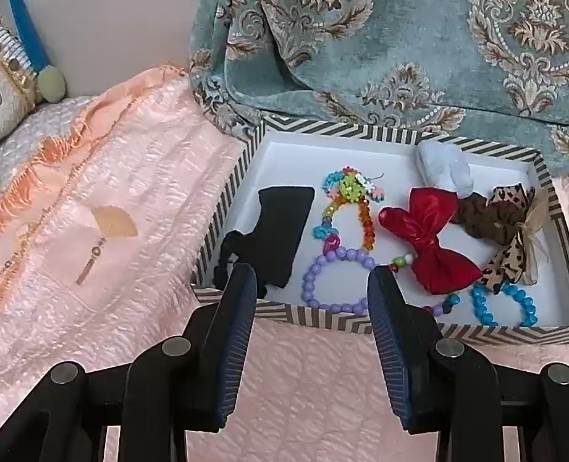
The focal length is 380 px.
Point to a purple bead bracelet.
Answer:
[333,283]

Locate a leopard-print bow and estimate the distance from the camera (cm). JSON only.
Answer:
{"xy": [516, 243], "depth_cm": 29.3}

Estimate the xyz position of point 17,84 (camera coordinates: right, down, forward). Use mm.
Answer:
(-510, -254, 549)

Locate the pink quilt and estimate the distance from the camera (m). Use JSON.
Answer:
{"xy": [303, 450], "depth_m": 0.233}

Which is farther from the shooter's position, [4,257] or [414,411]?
[4,257]

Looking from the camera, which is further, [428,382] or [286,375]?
[286,375]

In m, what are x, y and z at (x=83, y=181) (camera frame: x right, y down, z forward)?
(-0.249, -0.055, 0.421)

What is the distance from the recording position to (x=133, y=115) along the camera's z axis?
19.30 inches

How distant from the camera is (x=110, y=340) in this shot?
261mm

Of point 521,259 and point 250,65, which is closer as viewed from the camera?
point 521,259

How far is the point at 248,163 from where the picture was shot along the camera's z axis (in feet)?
1.284

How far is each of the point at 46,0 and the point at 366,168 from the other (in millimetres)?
661

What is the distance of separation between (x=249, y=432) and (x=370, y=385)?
0.094 metres

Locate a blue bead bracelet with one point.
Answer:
[503, 305]

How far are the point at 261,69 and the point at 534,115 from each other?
372mm

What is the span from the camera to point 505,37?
370 millimetres

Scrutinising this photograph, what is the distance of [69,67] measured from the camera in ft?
2.027

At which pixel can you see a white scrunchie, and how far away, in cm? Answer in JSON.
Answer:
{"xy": [445, 163], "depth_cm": 34.7}

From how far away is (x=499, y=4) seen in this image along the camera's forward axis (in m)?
0.350

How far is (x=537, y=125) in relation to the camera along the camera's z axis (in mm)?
412

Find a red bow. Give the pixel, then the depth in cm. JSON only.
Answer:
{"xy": [432, 243], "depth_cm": 30.7}

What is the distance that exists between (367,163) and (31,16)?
2.299 ft

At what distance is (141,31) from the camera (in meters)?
0.543
